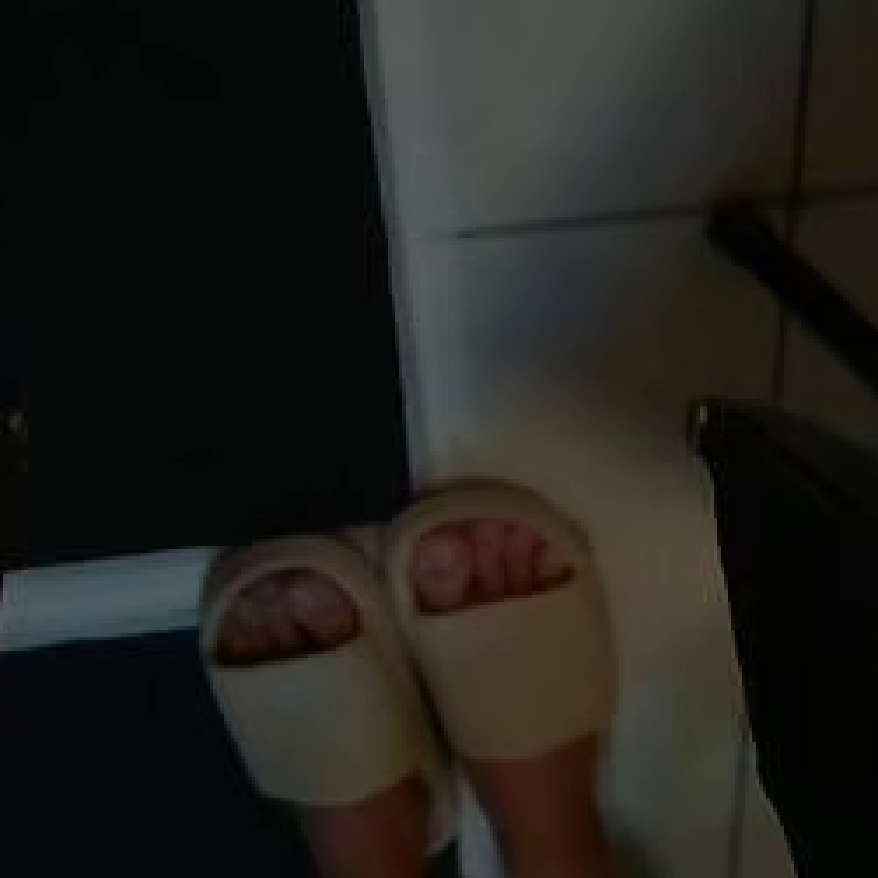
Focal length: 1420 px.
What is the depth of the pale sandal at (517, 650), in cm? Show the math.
True span ≈ 13.3 cm
Edges: (457, 488), (554, 747)
Span in the image = √((554 - 457)² + (747 - 488)²) = 277 px
Distance = focal length · true span / span in the image = 1420 · 13.3 / 277 = 68.2 cm
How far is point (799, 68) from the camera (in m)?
0.584
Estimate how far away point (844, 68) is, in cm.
58.5
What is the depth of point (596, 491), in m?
0.686
